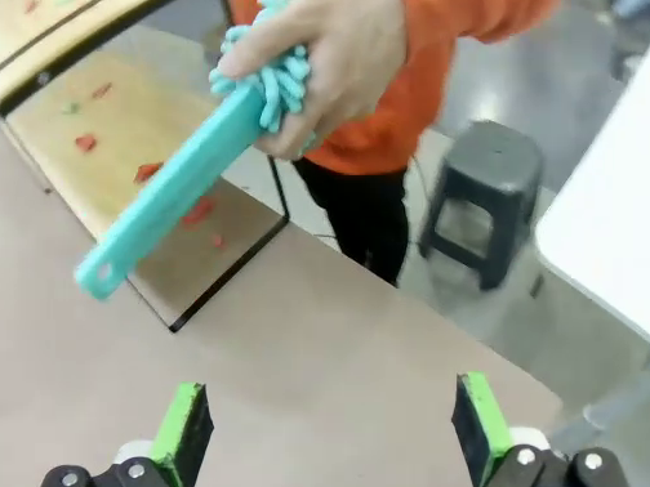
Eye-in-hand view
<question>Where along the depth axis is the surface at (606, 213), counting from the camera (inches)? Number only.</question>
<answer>21.7</answer>
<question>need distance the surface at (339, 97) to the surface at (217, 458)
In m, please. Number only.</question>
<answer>0.370</answer>
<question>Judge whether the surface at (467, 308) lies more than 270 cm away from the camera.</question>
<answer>no</answer>
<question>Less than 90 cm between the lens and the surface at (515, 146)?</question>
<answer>no</answer>
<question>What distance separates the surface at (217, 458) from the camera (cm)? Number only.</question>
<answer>43.1</answer>
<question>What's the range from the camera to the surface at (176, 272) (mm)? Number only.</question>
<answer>568</answer>
